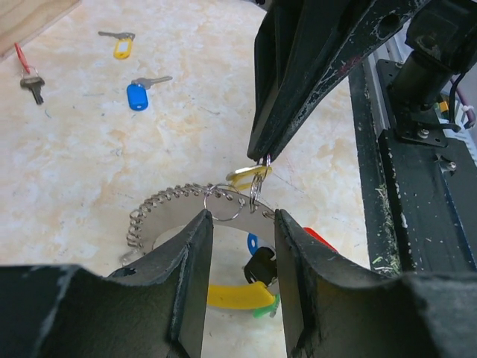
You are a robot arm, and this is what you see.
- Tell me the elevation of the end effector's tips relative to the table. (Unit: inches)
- 4.4 inches
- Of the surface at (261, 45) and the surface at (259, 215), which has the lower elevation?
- the surface at (259, 215)
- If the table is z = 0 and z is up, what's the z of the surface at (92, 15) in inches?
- 0.0 inches
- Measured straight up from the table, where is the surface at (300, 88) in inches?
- 6.5 inches
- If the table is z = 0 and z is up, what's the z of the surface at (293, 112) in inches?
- 6.1 inches
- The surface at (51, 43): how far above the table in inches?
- 0.0 inches
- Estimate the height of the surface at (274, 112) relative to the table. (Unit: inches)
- 6.1 inches
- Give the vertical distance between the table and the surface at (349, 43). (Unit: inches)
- 7.3 inches
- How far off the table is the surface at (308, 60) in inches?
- 6.9 inches
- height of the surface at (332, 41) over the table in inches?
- 7.3 inches
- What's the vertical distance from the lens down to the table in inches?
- 9.4 inches
